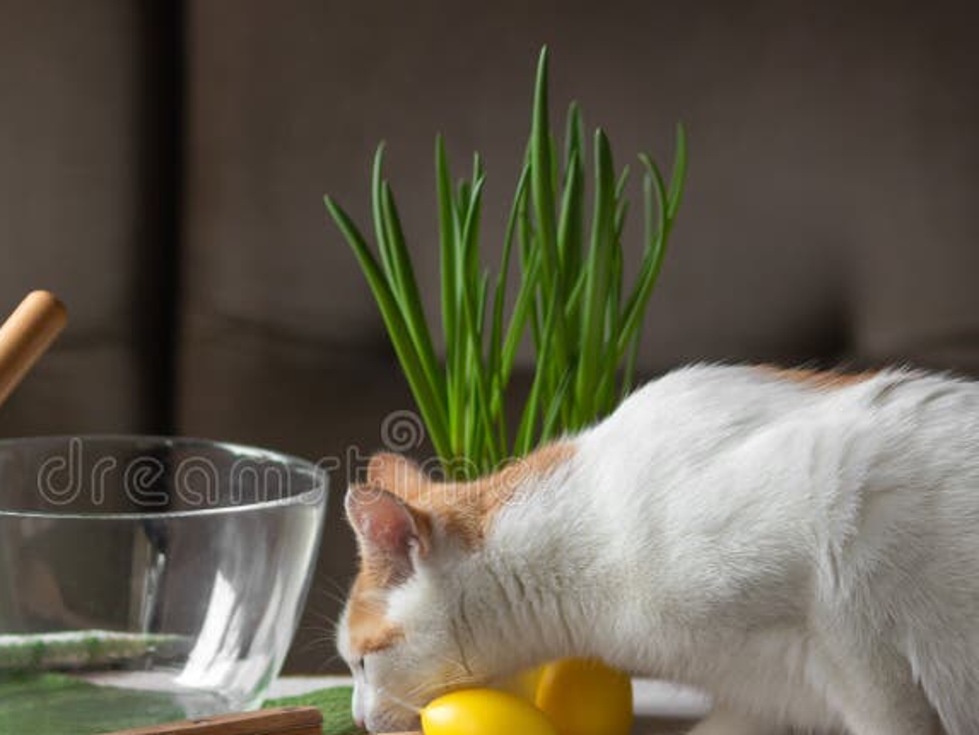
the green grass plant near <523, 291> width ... 0.160 meters.
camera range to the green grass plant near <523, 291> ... 1.074 meters.
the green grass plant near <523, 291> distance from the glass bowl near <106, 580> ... 0.235 meters.
